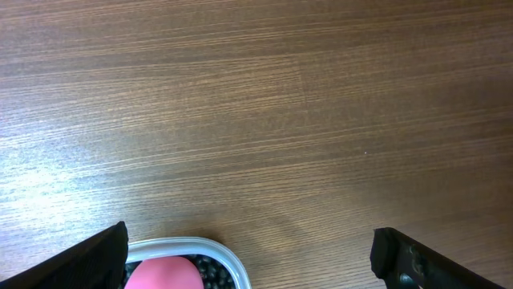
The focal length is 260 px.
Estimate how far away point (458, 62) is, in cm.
28.8
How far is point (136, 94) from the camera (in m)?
0.28
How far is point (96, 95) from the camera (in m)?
0.28
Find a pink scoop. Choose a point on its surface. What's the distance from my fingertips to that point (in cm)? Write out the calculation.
Where the fingertips would meet: pixel (253, 239), depth ≈ 9.5 cm
Pink scoop: pixel (166, 272), depth ≈ 20.1 cm
Forward = object depth − fingertip depth = 20.1 − 9.5 = 10.6 cm
Right of the fingertips ≈ -6.8 cm
Down from the fingertips ≈ 6.5 cm
Straight-line distance = √(forward² + right² + down²) = √(10.6² + (-6.8)² + 6.5²) = 14.2 cm
